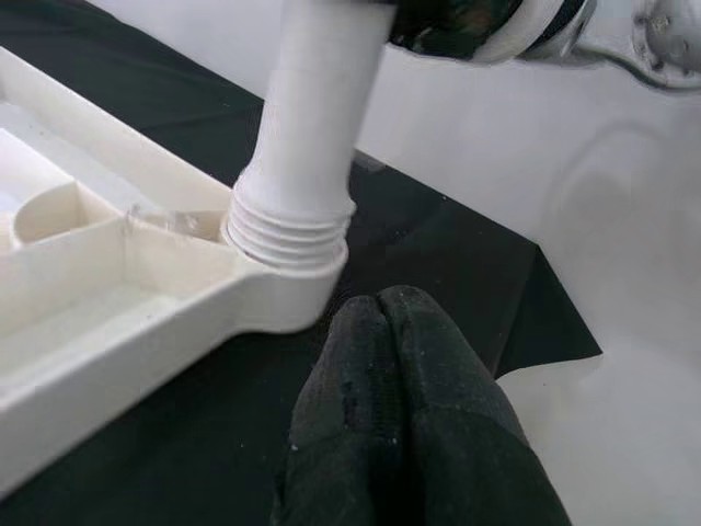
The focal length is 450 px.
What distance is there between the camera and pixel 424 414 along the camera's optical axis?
2.40 inches

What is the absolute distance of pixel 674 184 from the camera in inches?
12.91

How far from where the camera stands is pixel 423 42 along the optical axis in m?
0.170

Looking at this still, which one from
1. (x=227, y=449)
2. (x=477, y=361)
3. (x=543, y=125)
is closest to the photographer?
(x=477, y=361)

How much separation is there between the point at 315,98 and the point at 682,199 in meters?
0.301

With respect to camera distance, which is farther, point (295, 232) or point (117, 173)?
point (117, 173)

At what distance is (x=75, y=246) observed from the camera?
0.628 ft

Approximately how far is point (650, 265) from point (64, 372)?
0.396 meters

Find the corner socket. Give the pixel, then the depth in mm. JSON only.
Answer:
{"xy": [287, 286], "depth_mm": 211}

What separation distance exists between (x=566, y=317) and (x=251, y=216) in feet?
1.031

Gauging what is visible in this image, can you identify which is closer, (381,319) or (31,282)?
(381,319)

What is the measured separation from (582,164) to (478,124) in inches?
3.57

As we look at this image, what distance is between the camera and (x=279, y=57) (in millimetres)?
176

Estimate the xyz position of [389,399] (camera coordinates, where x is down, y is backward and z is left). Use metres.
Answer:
(0.019, -0.064, -0.005)

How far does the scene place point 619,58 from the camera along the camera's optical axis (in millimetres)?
193

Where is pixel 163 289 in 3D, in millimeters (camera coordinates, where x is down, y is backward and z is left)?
(13, -219, 94)

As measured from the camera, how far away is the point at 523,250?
40.0cm

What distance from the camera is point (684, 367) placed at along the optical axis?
0.377m
